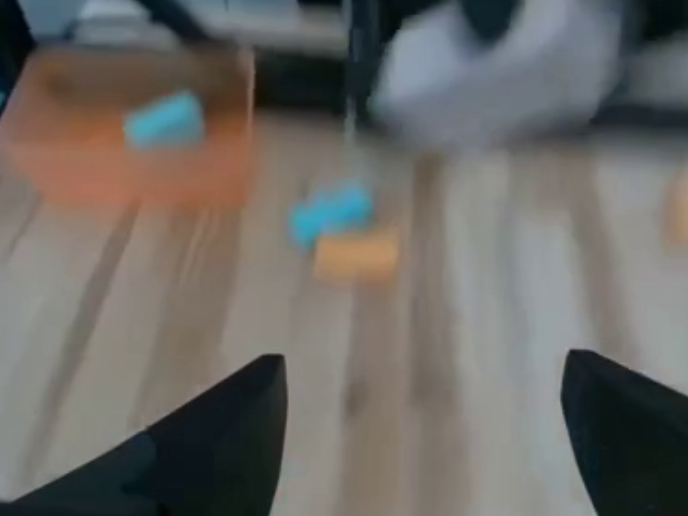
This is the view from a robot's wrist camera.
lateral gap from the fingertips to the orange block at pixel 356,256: Left by 20mm
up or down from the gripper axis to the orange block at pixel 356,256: Down
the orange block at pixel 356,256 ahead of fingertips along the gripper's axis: 344mm
